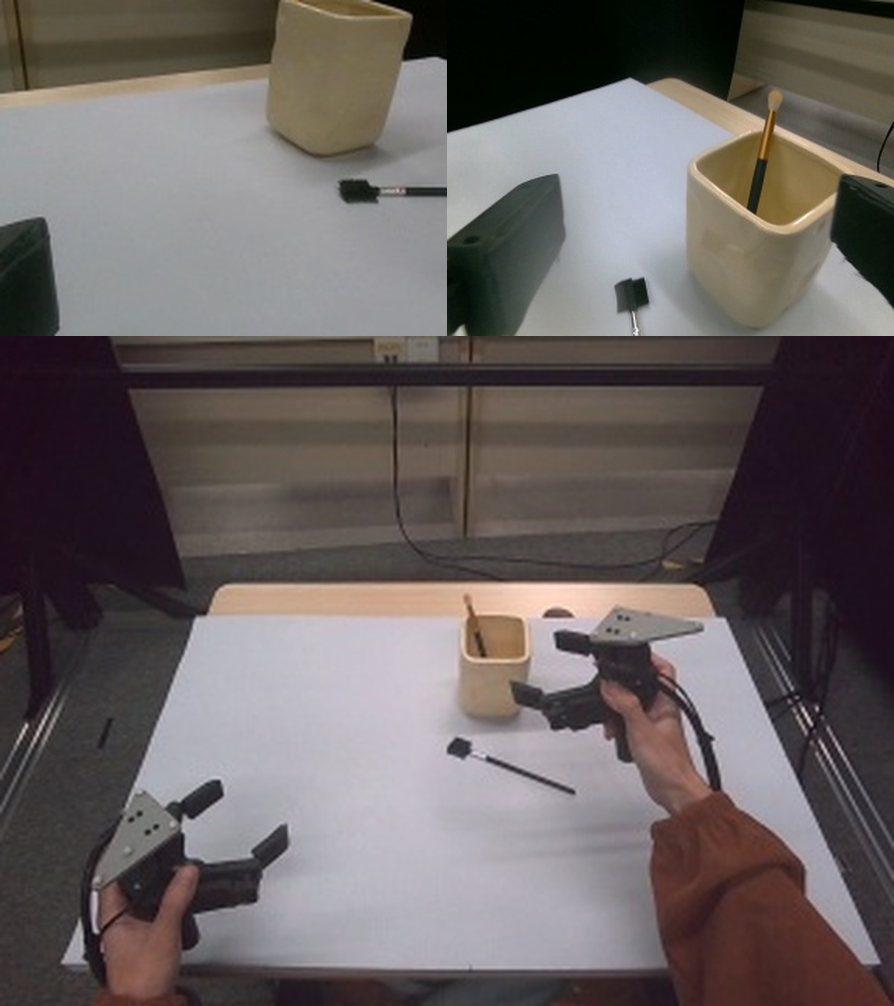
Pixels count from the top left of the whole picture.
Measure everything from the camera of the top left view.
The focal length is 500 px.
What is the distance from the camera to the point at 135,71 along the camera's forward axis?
5.630 ft

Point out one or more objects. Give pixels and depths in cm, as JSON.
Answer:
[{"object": "cream square cup", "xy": [333, 74], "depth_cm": 36.2}, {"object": "thin black brush", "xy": [436, 193], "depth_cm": 35.9}]

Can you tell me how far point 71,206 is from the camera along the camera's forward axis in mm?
311

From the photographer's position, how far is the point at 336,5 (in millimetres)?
425

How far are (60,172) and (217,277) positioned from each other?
0.150 meters

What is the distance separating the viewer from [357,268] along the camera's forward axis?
0.276 metres

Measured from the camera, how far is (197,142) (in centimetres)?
40.7

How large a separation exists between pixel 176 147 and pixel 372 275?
0.619 ft

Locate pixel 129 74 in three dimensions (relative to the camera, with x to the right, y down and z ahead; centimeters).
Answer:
(-31.8, -31.2, 171.0)

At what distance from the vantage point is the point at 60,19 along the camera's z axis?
1514 mm

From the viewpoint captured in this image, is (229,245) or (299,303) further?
(229,245)

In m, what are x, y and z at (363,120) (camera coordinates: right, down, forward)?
(0.111, -0.037, 0.393)

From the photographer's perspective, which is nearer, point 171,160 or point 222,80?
point 171,160

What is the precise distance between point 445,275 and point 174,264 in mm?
155

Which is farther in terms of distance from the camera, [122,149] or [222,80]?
[222,80]

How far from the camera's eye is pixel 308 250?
0.289 meters

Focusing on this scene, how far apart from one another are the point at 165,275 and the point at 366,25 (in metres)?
0.221

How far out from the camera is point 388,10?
39.4 cm
